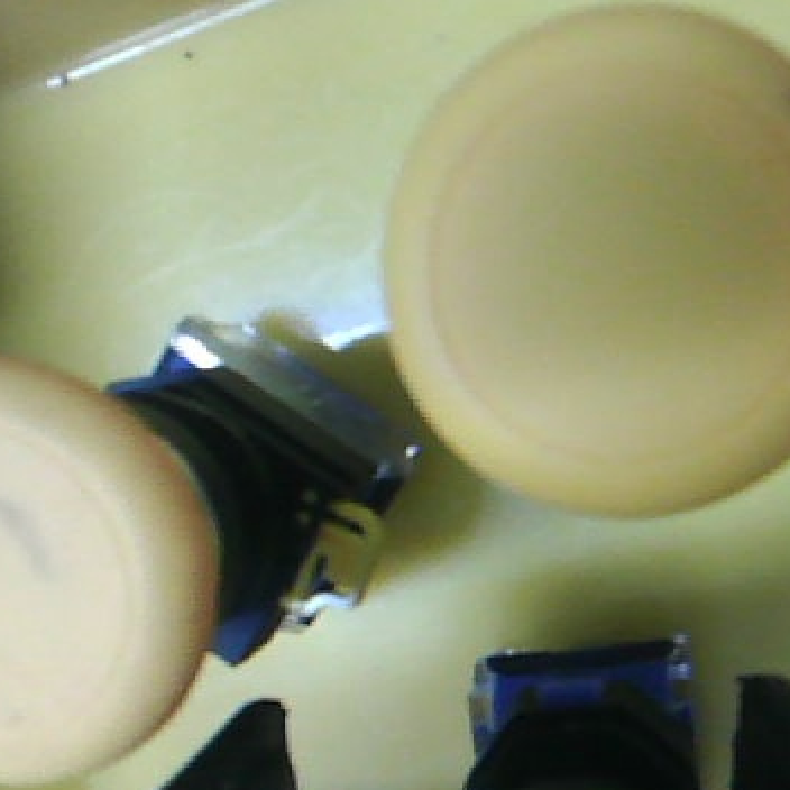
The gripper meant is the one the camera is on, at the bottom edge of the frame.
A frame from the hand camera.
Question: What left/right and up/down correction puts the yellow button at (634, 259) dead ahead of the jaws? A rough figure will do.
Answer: Shift it 0.01 meters right and 0.06 meters up.

